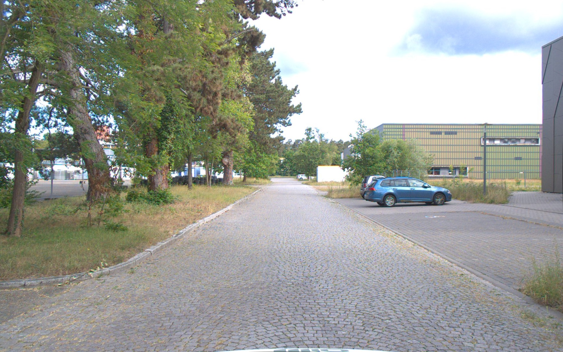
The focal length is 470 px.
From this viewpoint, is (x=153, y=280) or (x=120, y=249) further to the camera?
(x=120, y=249)

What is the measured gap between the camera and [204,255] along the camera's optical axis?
30.8 feet

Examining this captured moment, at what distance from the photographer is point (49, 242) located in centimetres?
927

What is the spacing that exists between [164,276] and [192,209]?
1086 centimetres

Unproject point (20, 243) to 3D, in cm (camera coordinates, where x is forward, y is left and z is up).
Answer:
(907, 508, -129)

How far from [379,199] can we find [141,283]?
19.0 meters

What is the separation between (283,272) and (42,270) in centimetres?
369

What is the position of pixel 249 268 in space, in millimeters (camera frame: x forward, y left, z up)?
(7963, 614, -1529)

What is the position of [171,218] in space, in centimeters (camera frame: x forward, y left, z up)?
(1432, 345, -132)

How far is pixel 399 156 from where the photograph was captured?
7234 cm

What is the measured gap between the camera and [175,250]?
1038cm

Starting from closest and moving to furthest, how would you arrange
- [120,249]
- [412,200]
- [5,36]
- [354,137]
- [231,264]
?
[5,36] → [231,264] → [120,249] → [412,200] → [354,137]

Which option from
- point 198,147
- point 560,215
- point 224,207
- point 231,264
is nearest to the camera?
point 231,264

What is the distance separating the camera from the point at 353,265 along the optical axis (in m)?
8.25

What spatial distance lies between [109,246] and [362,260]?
15.9 feet

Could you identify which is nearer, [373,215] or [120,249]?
[120,249]

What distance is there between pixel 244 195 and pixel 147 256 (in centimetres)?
2484

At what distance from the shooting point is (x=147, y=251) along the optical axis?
9699mm

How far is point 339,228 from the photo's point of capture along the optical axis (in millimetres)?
14242

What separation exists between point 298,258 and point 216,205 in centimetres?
1361

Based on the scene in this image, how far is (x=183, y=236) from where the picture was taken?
12558 millimetres

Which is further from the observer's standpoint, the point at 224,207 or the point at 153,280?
the point at 224,207

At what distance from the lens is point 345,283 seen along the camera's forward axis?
22.4ft
